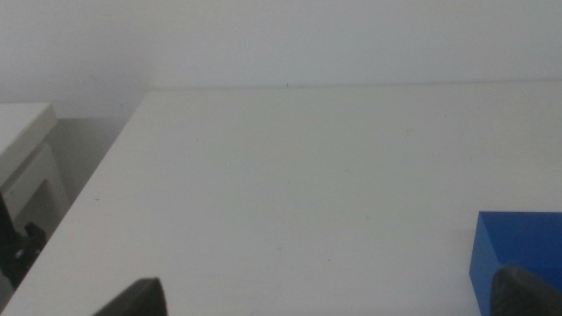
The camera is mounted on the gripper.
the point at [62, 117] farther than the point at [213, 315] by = 34.3 cm
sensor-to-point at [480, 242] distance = 31.2 cm
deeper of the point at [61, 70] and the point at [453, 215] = the point at [61, 70]
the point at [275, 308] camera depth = 33.4 cm
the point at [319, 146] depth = 51.1 cm
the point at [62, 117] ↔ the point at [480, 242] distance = 54.2 cm
